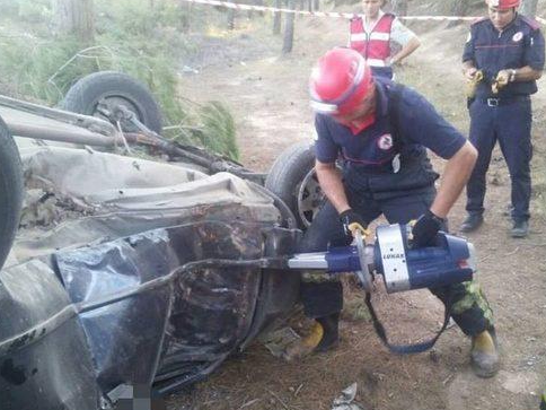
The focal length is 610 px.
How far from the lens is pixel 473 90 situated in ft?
16.4

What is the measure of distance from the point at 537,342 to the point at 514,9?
2.67 meters

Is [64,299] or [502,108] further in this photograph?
[502,108]

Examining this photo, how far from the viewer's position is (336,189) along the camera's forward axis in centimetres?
323

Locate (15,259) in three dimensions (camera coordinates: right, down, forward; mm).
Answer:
(-850, 180, 2052)

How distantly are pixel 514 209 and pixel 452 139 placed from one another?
2.55 m

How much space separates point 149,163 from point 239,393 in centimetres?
121

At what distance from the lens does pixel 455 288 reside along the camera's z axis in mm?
3100

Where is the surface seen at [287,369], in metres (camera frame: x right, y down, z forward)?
(0.08, 0.88, 3.22)

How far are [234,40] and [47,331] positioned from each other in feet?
73.0

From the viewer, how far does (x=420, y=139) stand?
295 centimetres

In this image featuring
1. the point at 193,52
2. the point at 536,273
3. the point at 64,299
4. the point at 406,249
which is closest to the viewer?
the point at 64,299

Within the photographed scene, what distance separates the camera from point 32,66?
6.34 meters

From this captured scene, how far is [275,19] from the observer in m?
24.7

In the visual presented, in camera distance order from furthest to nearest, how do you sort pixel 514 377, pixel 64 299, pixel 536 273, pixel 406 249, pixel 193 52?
pixel 193 52, pixel 536 273, pixel 514 377, pixel 406 249, pixel 64 299

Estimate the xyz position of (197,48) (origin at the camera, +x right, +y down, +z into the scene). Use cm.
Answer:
(-228, -477, 1896)

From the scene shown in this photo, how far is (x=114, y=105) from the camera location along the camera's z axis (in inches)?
176

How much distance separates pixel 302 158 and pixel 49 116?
1.51 meters

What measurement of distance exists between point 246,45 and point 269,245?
64.8 feet

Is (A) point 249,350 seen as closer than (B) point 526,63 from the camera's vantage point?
Yes

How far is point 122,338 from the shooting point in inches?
85.0

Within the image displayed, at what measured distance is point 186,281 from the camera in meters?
2.51

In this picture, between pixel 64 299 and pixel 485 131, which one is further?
pixel 485 131
